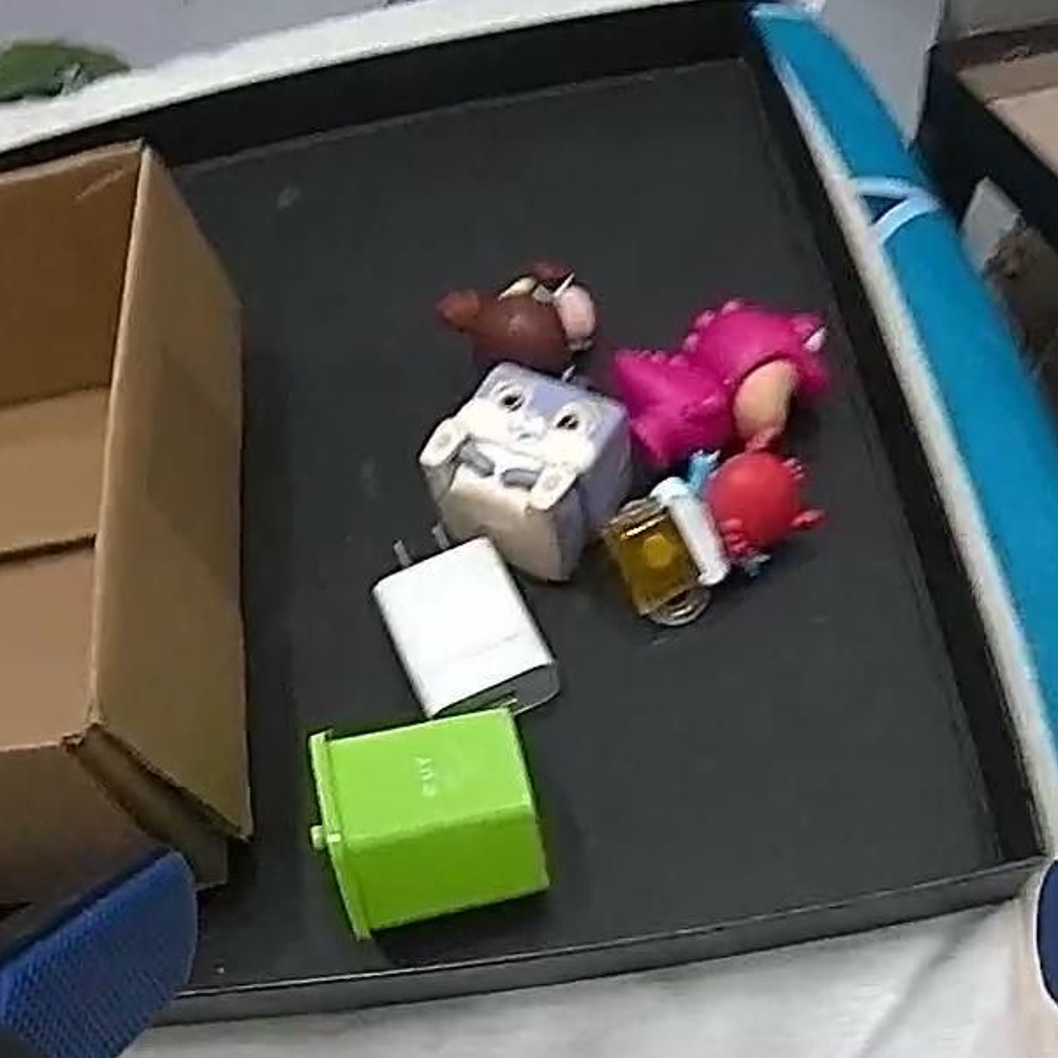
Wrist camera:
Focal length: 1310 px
Q1. Ranked by vertical place in the image, with rank 1 nearest the top edge, which of the bright green plastic cube at (428, 819) or the white charger block at (467, 625) has the lower-numbered rank?
A1. The white charger block.

Q2. Which side of the bright green plastic cube at (428, 819), right or left, should a spoon go if it must sit between the bright green plastic cube at (428, 819) and the small red-and-yellow toy at (736, 518) in the picture?
A2. Right.

Q3. Listing them left to right as the camera sees them, which should I name first, the small red-and-yellow toy at (736, 518) or the bright green plastic cube at (428, 819)?
A3. The bright green plastic cube.

Q4. If paper is unrolled rightward across the image from beyond both, which of the white charger block at (467, 625) or the pink dinosaur-suited doll at (727, 388) vanishes under it first?
A4. The white charger block.

Q5. Suppose a hand passes sideways just in front of the lens, blocking the pink dinosaur-suited doll at (727, 388) later than the grey-white cube figurine at (529, 467). From which side, left or right, did it enter?
A5. Left.

